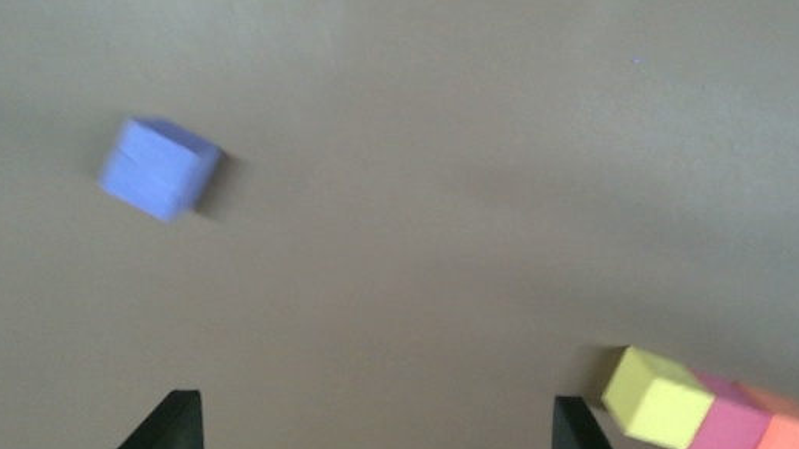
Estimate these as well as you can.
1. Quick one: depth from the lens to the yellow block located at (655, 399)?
Roughly 51.1 centimetres from the viewpoint.
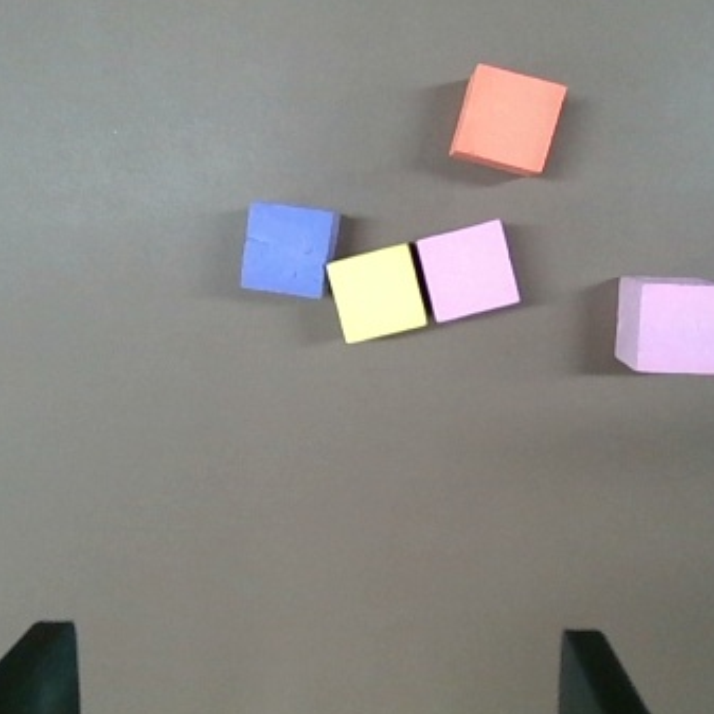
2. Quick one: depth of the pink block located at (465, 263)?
Roughly 57.1 centimetres from the viewpoint.
